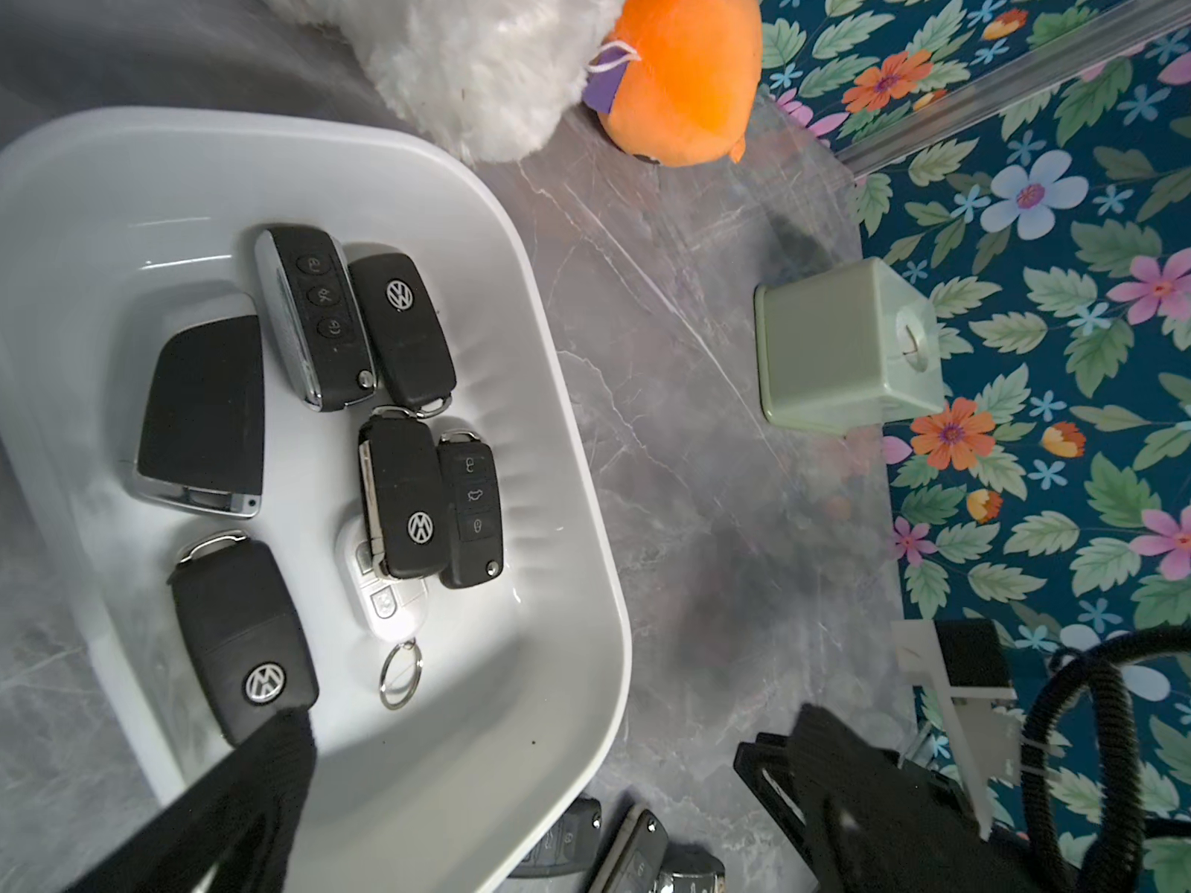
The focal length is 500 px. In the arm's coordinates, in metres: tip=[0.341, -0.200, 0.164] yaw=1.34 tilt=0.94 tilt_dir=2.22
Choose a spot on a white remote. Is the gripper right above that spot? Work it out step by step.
White remote: pixel (389, 600)
Going straight down, the gripper lands at: (328, 640)
Error right in the image: about 0.019 m
Error up in the image: about 0.014 m
Image right, in the arm's axes = (cos(yaw), sin(yaw)) = (cos(1.34), sin(1.34)) = (0.229, 0.973)
Image up, in the arm's axes = (-sin(yaw), cos(yaw)) = (-0.973, 0.229)
Move = error right * image right + error up * image up = 0.019 * (0.229, 0.973) + 0.014 * (-0.973, 0.229) = (-0.009, 0.022) m
New position = tip + move = (0.341, -0.200) + (-0.009, 0.022) = (0.332, -0.178) m
Distance to move = sqrt((-0.009)^2 + 0.022^2) = 0.024 m
Lined up (within 0.02 m)? 0.024 >= 0.02, so no
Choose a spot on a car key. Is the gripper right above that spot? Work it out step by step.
Car key: pixel (400, 314)
Going straight down, the gripper lands at: (328, 640)
Error right in the image: about 0.012 m
Error up in the image: about 0.129 m
Image right, in the arm's axes = (cos(yaw), sin(yaw)) = (cos(1.34), sin(1.34)) = (0.229, 0.973)
Image up, in the arm's axes = (-sin(yaw), cos(yaw)) = (-0.973, 0.229)
Move = error right * image right + error up * image up = 0.012 * (0.229, 0.973) + 0.129 * (-0.973, 0.229) = (-0.123, 0.041) m
New position = tip + move = (0.341, -0.200) + (-0.123, 0.041) = (0.218, -0.159) m
Distance to move = sqrt((-0.123)^2 + 0.041^2) = 0.130 m
Lined up (within 0.02 m)? 0.130 >= 0.02, so no
